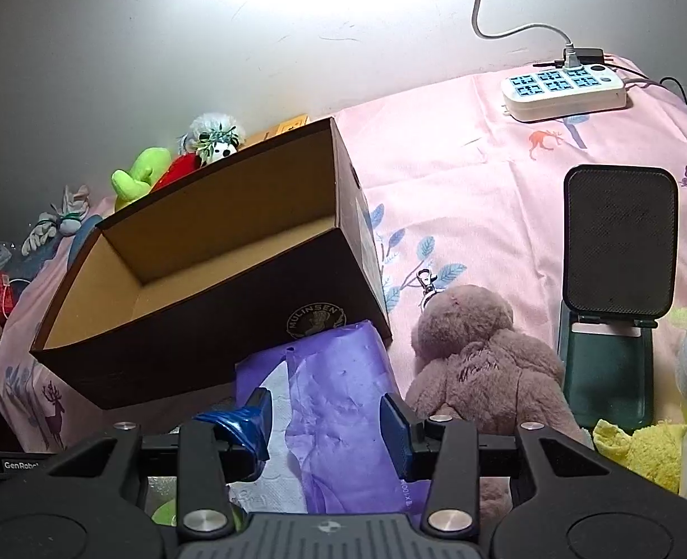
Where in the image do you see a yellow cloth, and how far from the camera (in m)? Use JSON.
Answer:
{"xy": [640, 448], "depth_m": 0.165}

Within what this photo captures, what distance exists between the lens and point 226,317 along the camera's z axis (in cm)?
27.7

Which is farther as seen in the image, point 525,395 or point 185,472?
point 525,395

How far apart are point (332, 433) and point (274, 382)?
2.02 inches

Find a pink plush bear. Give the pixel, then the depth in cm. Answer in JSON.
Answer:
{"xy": [477, 357], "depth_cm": 23.0}

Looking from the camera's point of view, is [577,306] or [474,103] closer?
[577,306]

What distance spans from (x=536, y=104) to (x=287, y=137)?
0.309 m

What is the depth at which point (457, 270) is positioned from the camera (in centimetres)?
33.8

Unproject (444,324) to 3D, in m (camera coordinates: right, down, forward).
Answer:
(0.060, 0.027, 0.244)

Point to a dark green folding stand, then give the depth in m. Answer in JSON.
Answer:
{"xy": [612, 291], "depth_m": 0.198}

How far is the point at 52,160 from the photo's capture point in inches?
30.52

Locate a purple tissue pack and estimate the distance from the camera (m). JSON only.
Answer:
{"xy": [337, 402], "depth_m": 0.218}

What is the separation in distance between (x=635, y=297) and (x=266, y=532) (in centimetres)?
22.5

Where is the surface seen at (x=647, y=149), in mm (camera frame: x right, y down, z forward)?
(336, -147, 356)

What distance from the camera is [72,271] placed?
395mm

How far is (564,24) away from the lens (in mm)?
527

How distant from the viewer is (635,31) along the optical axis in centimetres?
49.9

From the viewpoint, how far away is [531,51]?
57.4 cm

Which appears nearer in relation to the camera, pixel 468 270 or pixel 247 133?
pixel 468 270

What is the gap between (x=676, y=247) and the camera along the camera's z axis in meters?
0.175

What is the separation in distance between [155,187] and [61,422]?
409 millimetres

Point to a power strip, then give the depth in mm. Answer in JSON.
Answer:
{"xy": [564, 88], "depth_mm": 438}
